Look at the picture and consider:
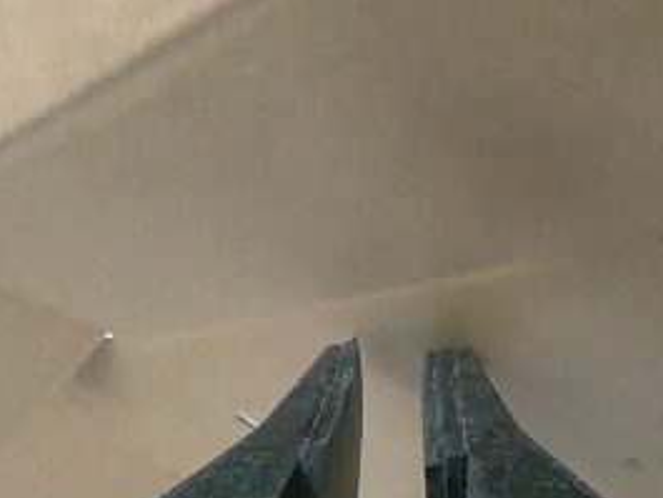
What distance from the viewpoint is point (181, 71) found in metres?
0.117

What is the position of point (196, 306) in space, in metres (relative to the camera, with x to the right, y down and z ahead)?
(-0.022, 0.009, 0.166)

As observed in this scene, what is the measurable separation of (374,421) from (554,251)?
0.065 meters

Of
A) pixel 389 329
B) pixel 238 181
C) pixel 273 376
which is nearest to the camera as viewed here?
pixel 238 181

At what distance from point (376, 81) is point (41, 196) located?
6.5 centimetres

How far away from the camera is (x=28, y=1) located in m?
0.121

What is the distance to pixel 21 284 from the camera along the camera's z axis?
0.593 ft

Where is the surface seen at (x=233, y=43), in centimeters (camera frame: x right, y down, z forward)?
(-1.0, -2.3, 11.0)

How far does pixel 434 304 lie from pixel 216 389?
0.065 m

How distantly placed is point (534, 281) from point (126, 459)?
0.132 metres

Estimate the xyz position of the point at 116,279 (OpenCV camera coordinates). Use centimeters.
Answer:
(-3.5, 0.5, 16.7)

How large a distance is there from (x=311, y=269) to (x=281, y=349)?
2.9cm

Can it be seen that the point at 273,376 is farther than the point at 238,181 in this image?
Yes

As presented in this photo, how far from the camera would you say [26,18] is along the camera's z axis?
0.123 metres

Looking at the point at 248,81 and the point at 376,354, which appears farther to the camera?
the point at 376,354

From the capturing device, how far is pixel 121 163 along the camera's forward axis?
0.448 ft

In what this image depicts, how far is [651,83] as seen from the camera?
0.094m

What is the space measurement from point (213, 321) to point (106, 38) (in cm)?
6.3

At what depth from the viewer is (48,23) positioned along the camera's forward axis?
4.80 inches

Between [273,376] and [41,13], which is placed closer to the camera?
[41,13]

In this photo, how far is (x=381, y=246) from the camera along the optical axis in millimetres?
134

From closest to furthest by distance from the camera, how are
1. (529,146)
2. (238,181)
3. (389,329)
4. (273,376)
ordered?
(529,146)
(238,181)
(389,329)
(273,376)

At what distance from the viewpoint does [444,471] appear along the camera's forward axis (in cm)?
9.7
